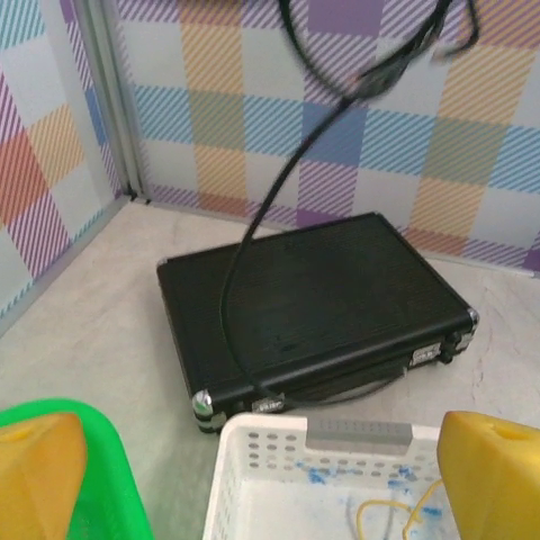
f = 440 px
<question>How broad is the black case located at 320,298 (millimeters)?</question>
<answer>My estimate is 292 mm.</answer>
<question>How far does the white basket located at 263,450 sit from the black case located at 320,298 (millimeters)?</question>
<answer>That's roughly 168 mm.</answer>
